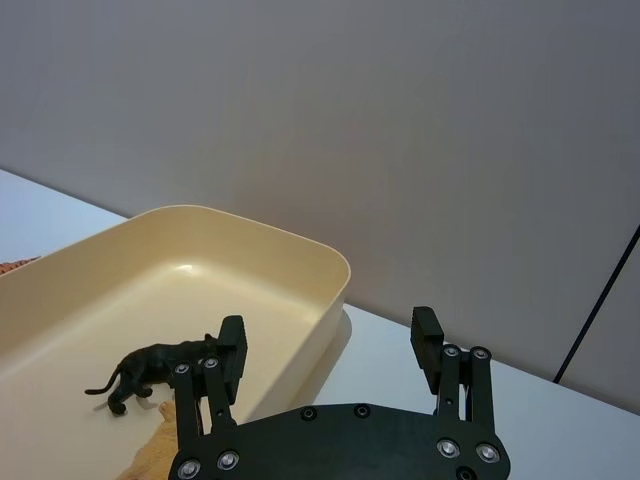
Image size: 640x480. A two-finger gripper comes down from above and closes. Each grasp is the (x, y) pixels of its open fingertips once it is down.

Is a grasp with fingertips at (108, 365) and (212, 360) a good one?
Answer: Yes

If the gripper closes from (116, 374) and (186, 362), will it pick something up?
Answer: No

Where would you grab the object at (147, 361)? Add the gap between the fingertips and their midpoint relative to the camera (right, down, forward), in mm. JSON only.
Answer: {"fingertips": [[137, 346], [175, 389]], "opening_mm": 65, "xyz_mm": [-150, 114, 351]}

